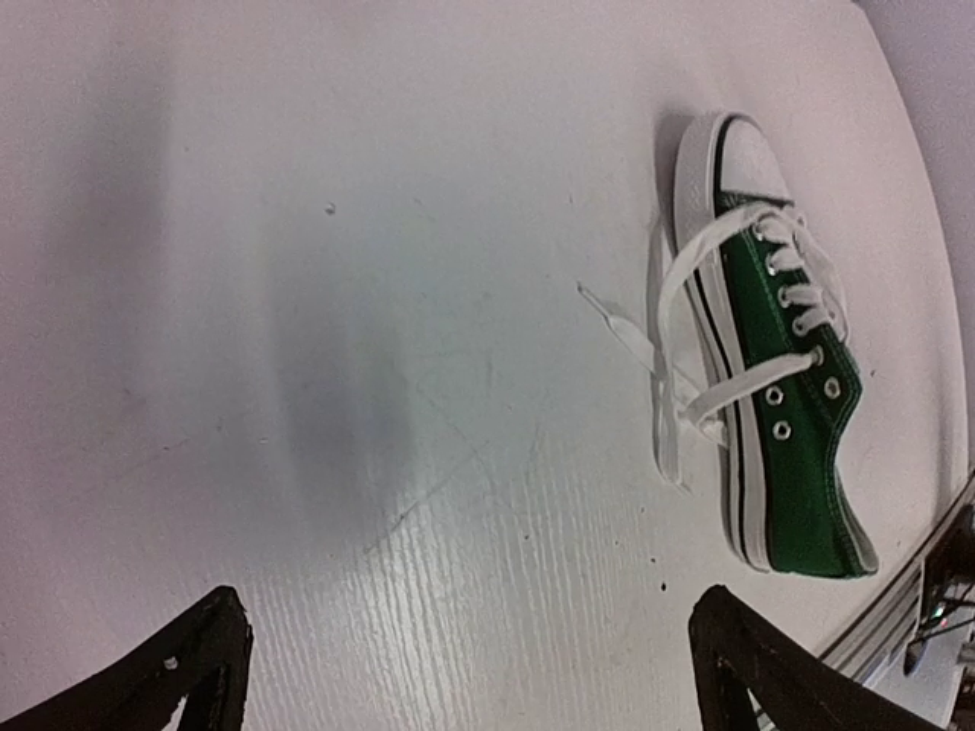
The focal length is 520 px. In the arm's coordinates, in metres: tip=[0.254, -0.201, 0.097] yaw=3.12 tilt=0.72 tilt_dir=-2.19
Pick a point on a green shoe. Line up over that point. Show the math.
Green shoe: at (764, 288)
Where the gripper would land: (360, 528)
Offset right in the image ≈ 0.176 m
Offset up in the image ≈ 0.100 m
Image right, in the arm's axes = (cos(yaw), sin(yaw)) = (cos(3.12), sin(3.12)) = (-1.000, 0.022)
Image up, in the arm's axes = (-sin(yaw), cos(yaw)) = (-0.022, -1.000)
Move = offset right × image right + offset up × image up = 0.176 × (-1.000, 0.022) + 0.100 × (-0.022, -1.000) = (-0.178, -0.096) m
Target = tip + move = (0.254, -0.201) + (-0.178, -0.096) = (0.076, -0.297) m
Length of the move = √((-0.178)² + (-0.096)²) = 0.202 m
Already lined up (within 0.02 m)? 0.202 ≥ 0.02, so no
